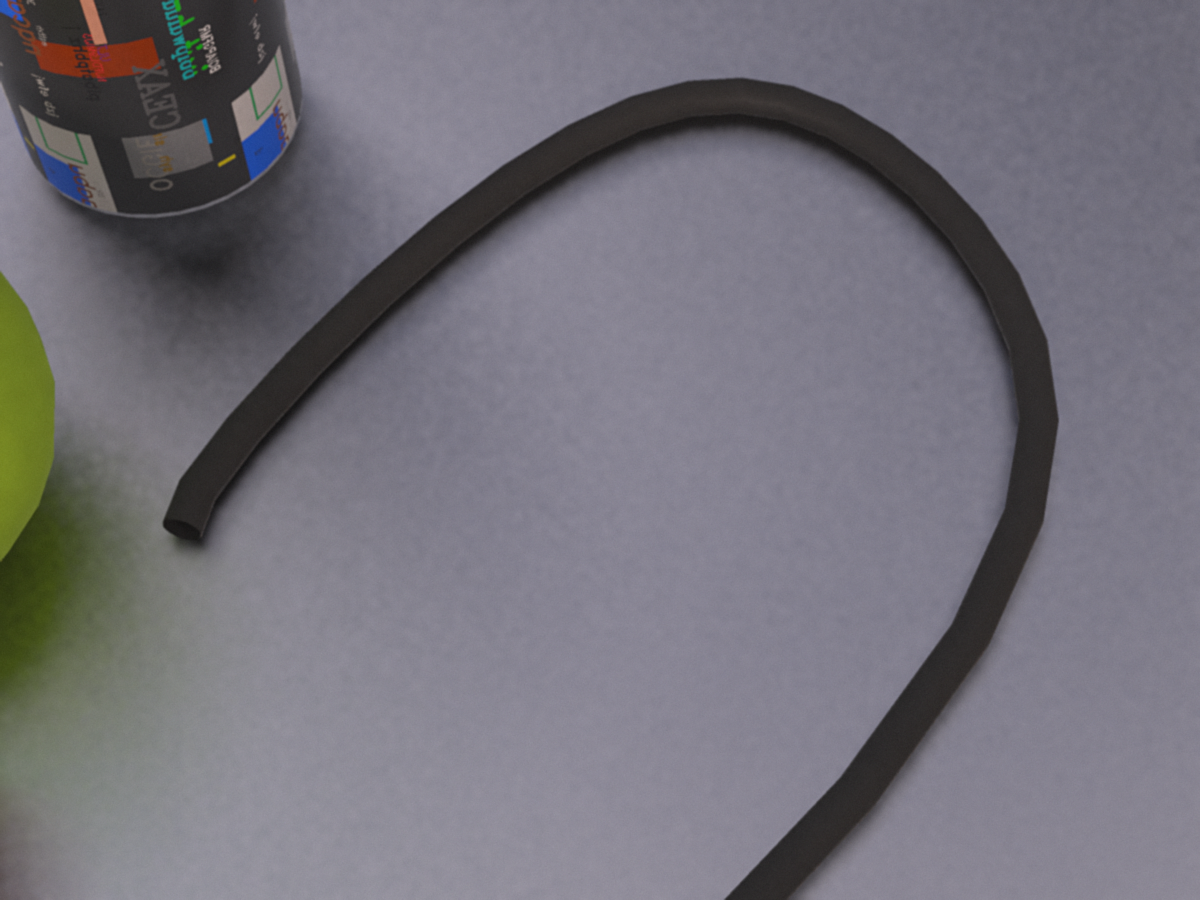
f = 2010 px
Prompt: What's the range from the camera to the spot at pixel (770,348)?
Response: About 35.7 cm

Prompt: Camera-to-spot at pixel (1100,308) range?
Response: About 36.1 cm

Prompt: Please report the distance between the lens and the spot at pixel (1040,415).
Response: About 34.1 cm

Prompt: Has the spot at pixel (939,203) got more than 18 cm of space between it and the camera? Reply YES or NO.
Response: YES

